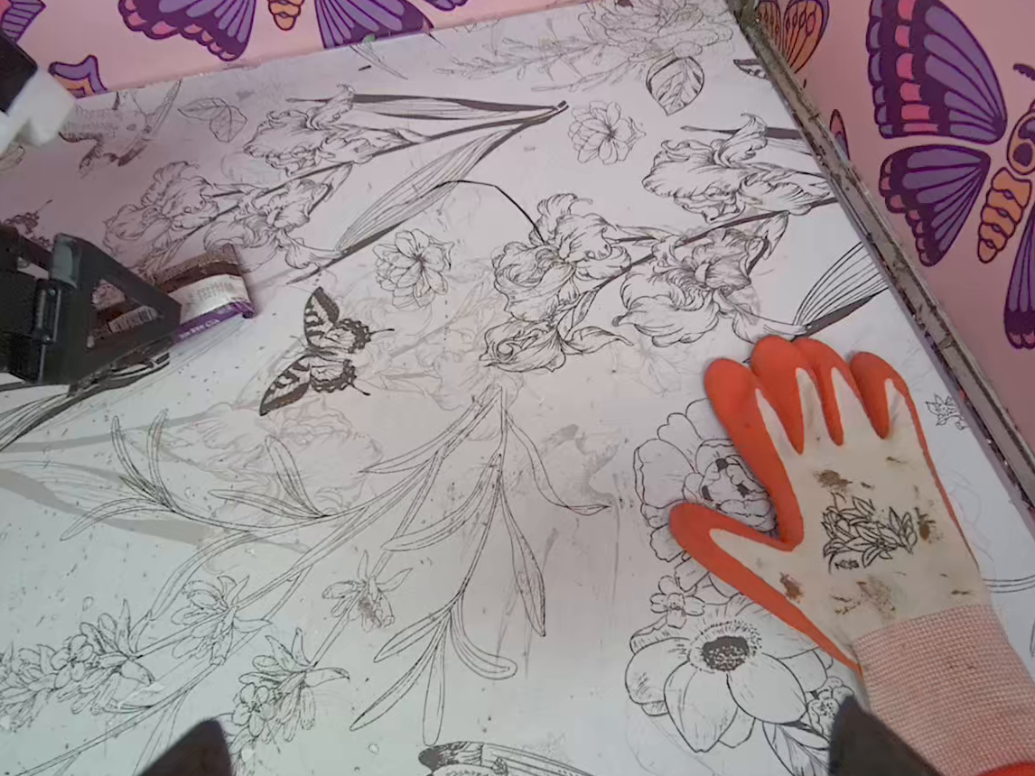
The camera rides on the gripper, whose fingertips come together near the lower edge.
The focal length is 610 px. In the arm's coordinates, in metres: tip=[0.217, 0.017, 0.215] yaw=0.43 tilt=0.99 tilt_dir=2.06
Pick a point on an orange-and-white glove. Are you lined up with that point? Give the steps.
Orange-and-white glove: pixel (867, 571)
Going straight down, the gripper lands at: (566, 768)
Offset right in the picture ≈ 0.147 m
Offset up in the picture ≈ 0.076 m
Picture right, in the arm's axes = (cos(yaw), sin(yaw)) = (cos(0.43), sin(0.43)) = (0.909, 0.417)
Picture up, in the arm's axes = (-sin(yaw), cos(yaw)) = (-0.417, 0.909)
Move = offset right × picture right + offset up × picture up = 0.147 × (0.909, 0.417) + 0.076 × (-0.417, 0.909) = (0.102, 0.130) m
Target = tip + move = (0.217, 0.017) + (0.102, 0.130) = (0.319, 0.147) m
Length of the move = √(0.102² + 0.130²) = 0.165 m
Lined up (within 0.02 m)? 0.165 ≥ 0.02, so no
